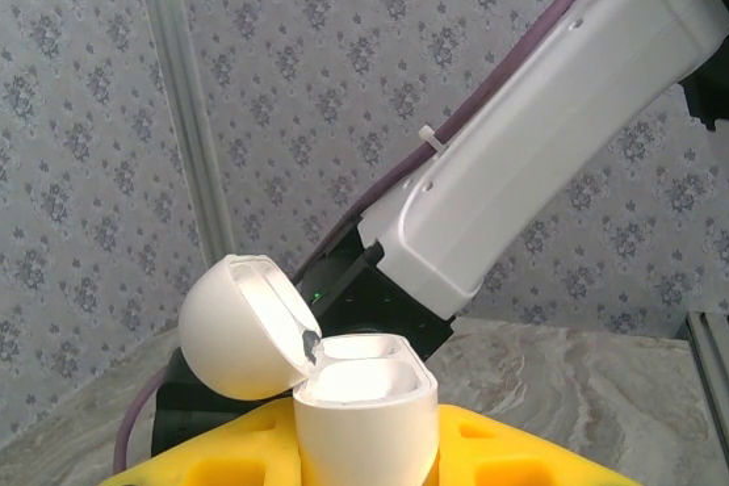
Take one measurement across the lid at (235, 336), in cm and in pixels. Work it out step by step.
Actual size: about 2.1 cm
Endpoints: (190, 367), (298, 295)
Apparent size = sqrt((298 - 190)^2 + (367 - 295)^2) = 130 px
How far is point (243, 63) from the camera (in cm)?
80.0
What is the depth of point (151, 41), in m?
0.78
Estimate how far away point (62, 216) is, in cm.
65.8
